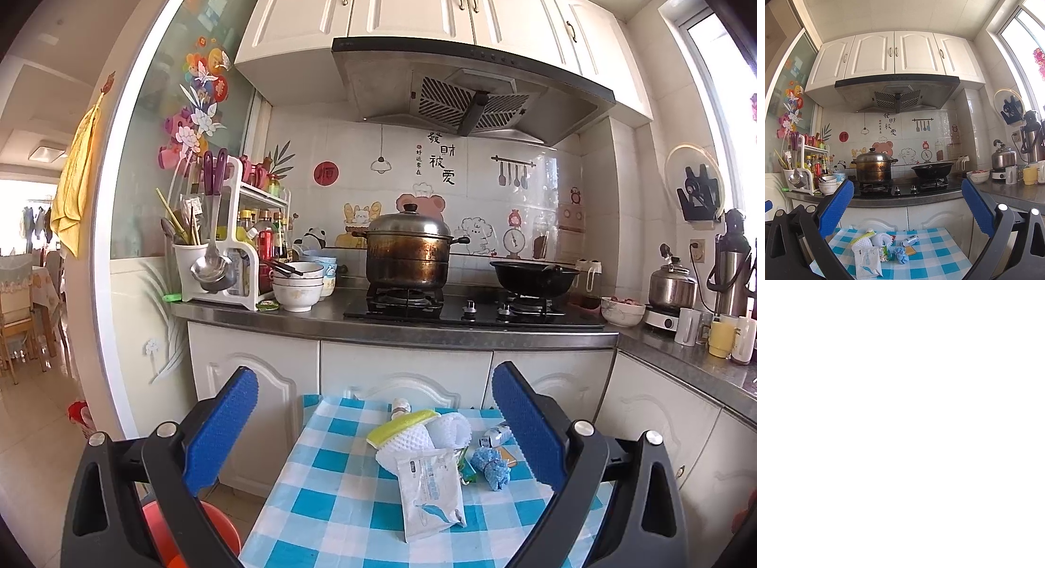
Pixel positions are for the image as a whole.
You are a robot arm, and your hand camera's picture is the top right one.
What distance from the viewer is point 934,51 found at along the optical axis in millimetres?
1012

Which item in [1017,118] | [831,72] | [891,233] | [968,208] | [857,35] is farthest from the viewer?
[857,35]

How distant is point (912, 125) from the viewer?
1291mm

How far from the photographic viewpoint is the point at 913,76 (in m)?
0.821

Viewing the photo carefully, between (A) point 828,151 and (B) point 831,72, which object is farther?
(A) point 828,151

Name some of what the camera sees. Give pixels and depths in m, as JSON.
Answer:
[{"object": "small can", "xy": [910, 240], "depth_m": 0.468}]

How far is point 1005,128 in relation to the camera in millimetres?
921

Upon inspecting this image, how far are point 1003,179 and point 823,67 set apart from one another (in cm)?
172.7

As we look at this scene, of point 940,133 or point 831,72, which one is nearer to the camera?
point 831,72

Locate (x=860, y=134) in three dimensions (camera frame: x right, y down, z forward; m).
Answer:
(-0.433, -0.061, 1.250)

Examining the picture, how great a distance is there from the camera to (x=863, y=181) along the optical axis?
2.742 ft

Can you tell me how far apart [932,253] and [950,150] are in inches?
39.77

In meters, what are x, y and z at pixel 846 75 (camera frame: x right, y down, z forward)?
(-0.483, -0.533, 0.922)

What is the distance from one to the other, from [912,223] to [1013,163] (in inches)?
29.40

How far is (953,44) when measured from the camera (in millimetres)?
1052

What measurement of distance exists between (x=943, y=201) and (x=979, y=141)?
2.121ft

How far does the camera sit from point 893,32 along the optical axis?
104.5 centimetres

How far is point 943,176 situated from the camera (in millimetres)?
880
